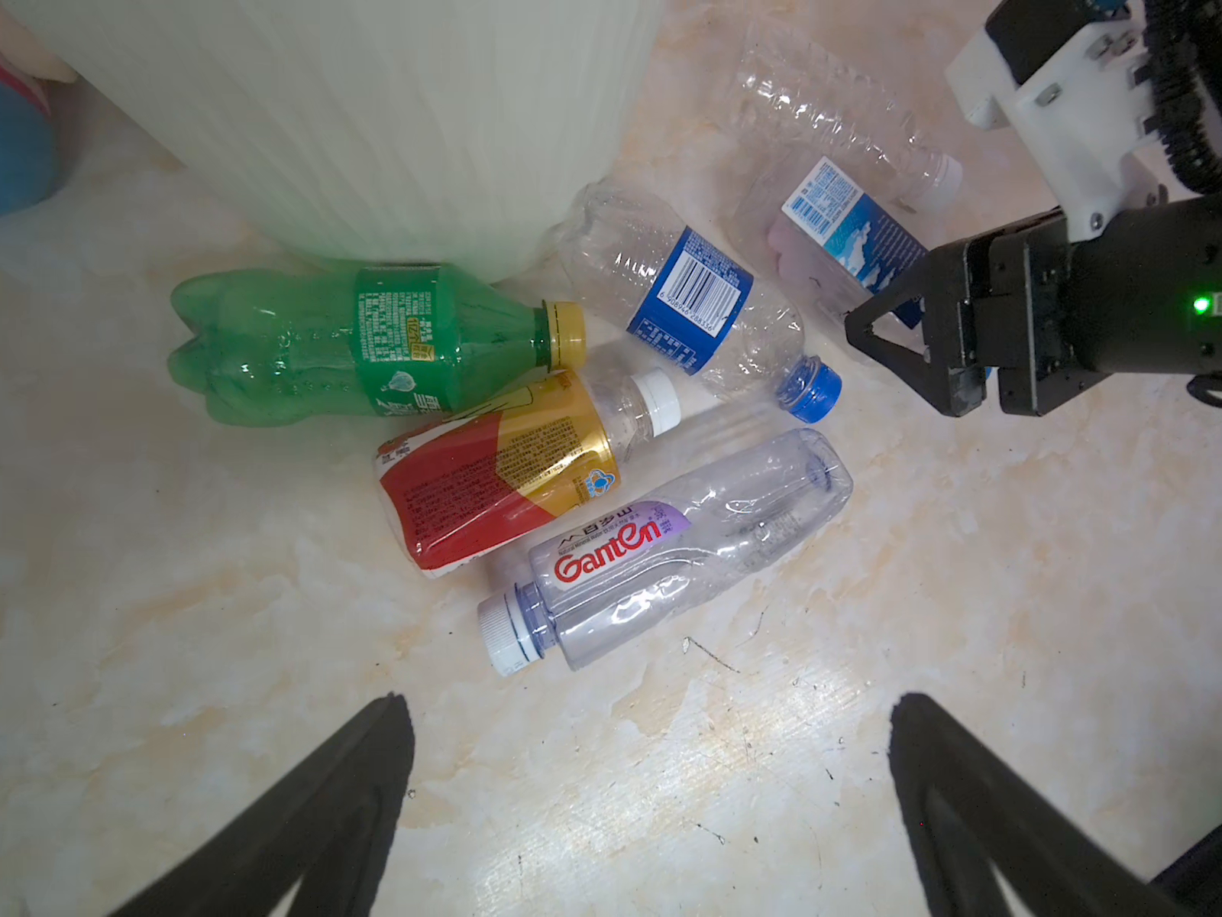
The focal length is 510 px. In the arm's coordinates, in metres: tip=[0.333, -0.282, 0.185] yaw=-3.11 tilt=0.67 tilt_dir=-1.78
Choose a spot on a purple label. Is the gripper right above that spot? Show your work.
Purple label: at (625, 533)
Going straight down, the gripper lands at: (584, 625)
Gap right in the picture ≈ 0.017 m
Gap up in the picture ≈ 0.035 m
Picture right, in the arm's axes = (cos(yaw), sin(yaw)) = (cos(-3.11), sin(-3.11)) = (-1.000, -0.032)
Picture up, in the arm's axes = (-sin(yaw), cos(yaw)) = (0.032, -1.000)
Move = gap right × picture right + gap up × picture up = 0.017 × (-1.000, -0.032) + 0.035 × (0.032, -1.000) = (-0.016, -0.036) m
Target = tip + move = (0.333, -0.282) + (-0.016, -0.036) = (0.317, -0.318) m
Length of the move = √((-0.016)² + (-0.036)²) = 0.039 m
Lined up (within 0.02 m)? 0.039 ≥ 0.02, so no
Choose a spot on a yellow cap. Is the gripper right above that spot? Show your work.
Yellow cap: at (564, 313)
Going straight down, the gripper lands at: (584, 625)
Gap right in the picture ≈ -0.012 m
Gap up in the picture ≈ 0.129 m
Picture right, in the arm's axes = (cos(yaw), sin(yaw)) = (cos(-3.11), sin(-3.11)) = (-1.000, -0.032)
Picture up, in the arm's axes = (-sin(yaw), cos(yaw)) = (0.032, -1.000)
Move = gap right × picture right + gap up × picture up = -0.012 × (-1.000, -0.032) + 0.129 × (0.032, -1.000) = (0.016, -0.129) m
Target = tip + move = (0.333, -0.282) + (0.016, -0.129) = (0.349, -0.411) m
Length of the move = √(0.016² + (-0.129)²) = 0.130 m
Lined up (within 0.02 m)? 0.130 ≥ 0.02, so no
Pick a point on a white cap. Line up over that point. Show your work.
White cap: at (655, 387)
Going straight down, the gripper lands at: (584, 625)
Gap right in the picture ≈ 0.032 m
Gap up in the picture ≈ 0.100 m
Picture right, in the arm's axes = (cos(yaw), sin(yaw)) = (cos(-3.11), sin(-3.11)) = (-1.000, -0.032)
Picture up, in the arm's axes = (-sin(yaw), cos(yaw)) = (0.032, -1.000)
Move = gap right × picture right + gap up × picture up = 0.032 × (-1.000, -0.032) + 0.100 × (0.032, -1.000) = (-0.029, -0.101) m
Target = tip + move = (0.333, -0.282) + (-0.029, -0.101) = (0.304, -0.383) m
Length of the move = √((-0.029)² + (-0.101)²) = 0.105 m
Already lined up (within 0.02 m)? 0.105 ≥ 0.02, so no
